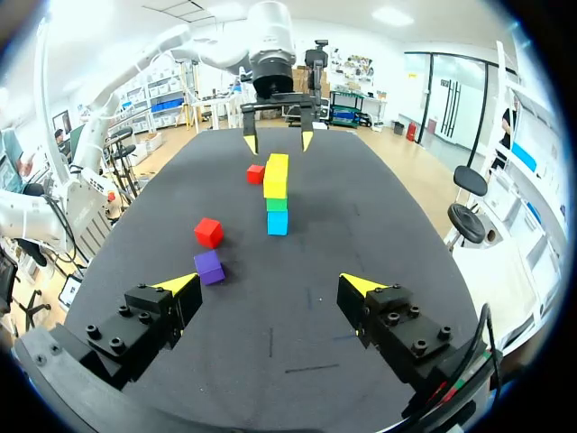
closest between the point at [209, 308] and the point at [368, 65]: the point at [209, 308]
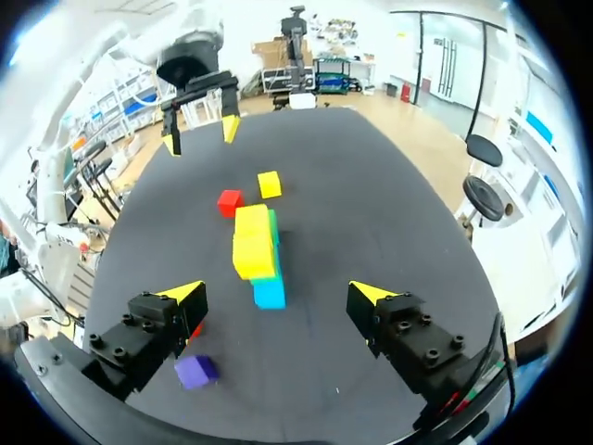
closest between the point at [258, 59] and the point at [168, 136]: the point at [168, 136]
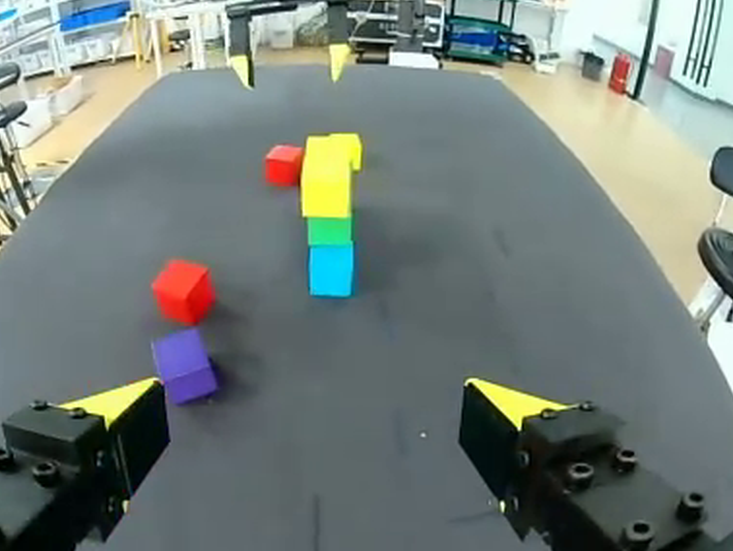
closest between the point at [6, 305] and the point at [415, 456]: the point at [415, 456]
